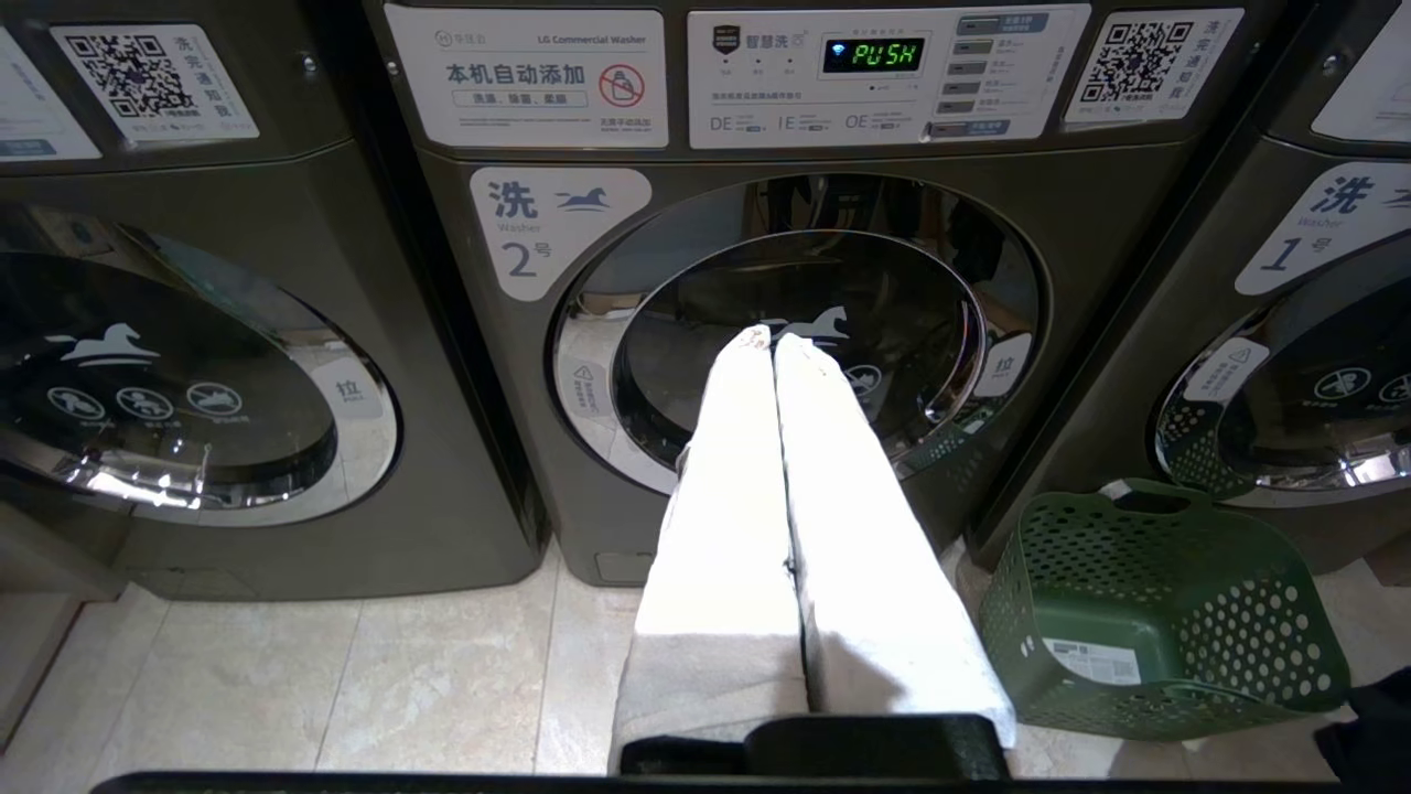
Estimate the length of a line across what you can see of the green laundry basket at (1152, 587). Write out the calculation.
Physical size ≈ 38.6 cm
Edge pixels: (1133, 478), (1180, 740)
Apparent size = √((1180 − 1133)² + (740 − 478)²) = 266 px
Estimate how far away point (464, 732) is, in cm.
112.7
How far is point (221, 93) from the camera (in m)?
0.529
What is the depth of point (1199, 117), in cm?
58.6
